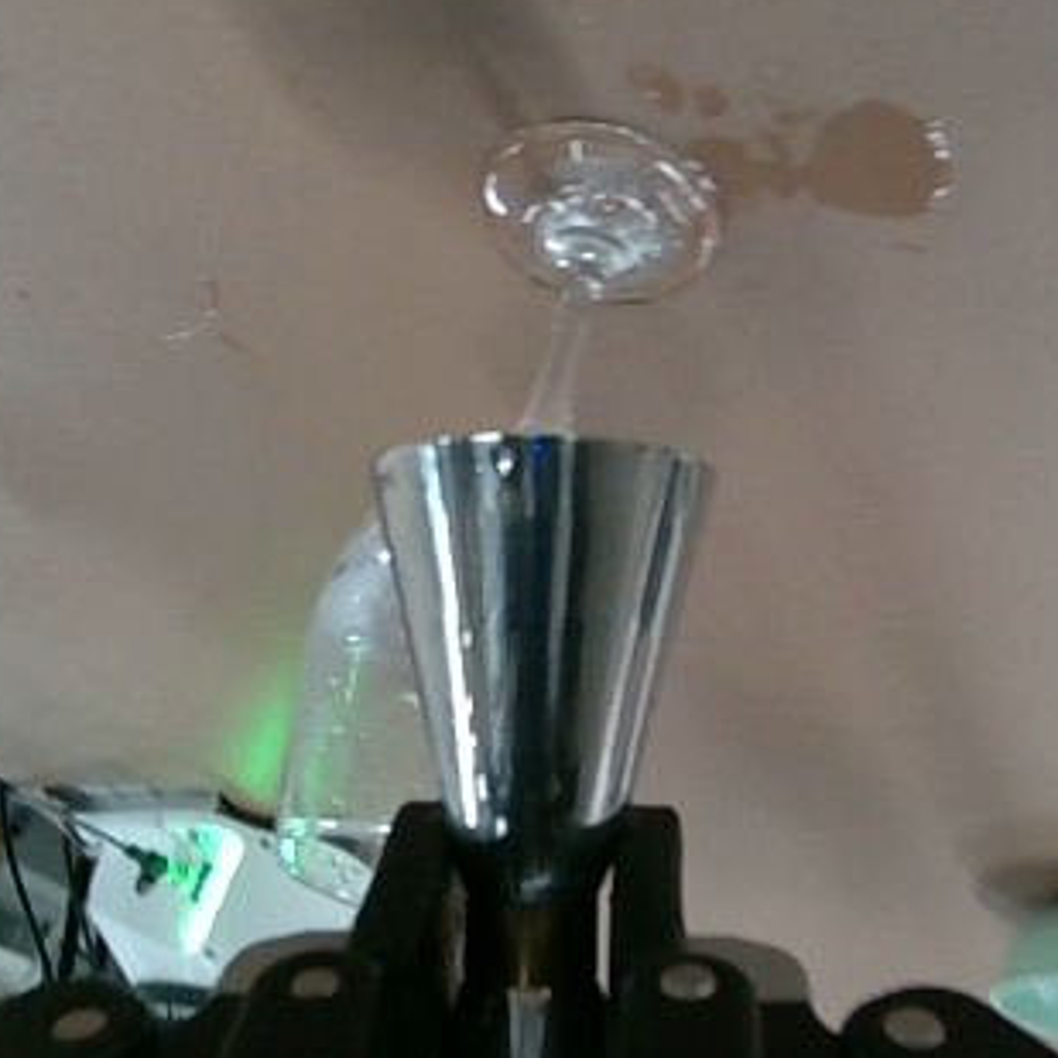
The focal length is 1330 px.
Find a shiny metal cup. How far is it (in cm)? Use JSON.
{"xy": [542, 546], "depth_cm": 13.6}
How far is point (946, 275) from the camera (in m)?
0.378
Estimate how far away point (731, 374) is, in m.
0.432
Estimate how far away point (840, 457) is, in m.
0.458
